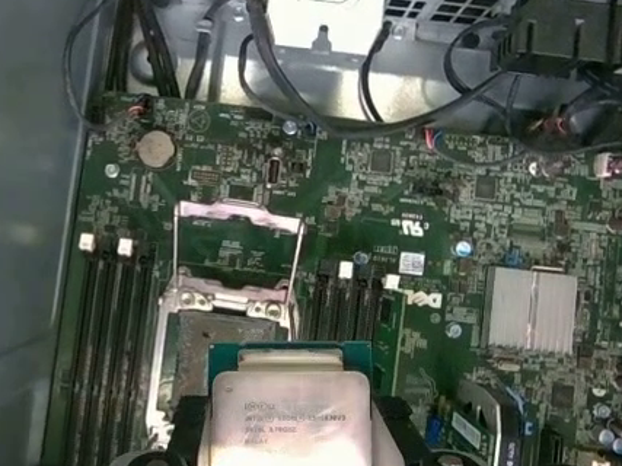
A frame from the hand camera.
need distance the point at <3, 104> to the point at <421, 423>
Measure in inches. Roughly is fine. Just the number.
10
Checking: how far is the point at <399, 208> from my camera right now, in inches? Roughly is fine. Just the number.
13
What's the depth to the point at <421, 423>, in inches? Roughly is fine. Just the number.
13
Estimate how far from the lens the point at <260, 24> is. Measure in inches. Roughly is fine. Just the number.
10
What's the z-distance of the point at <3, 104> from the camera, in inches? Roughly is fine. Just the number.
8
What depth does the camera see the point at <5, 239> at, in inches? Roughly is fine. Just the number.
9
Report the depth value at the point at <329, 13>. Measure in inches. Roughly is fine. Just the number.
9
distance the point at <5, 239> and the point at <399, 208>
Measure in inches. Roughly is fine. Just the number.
8
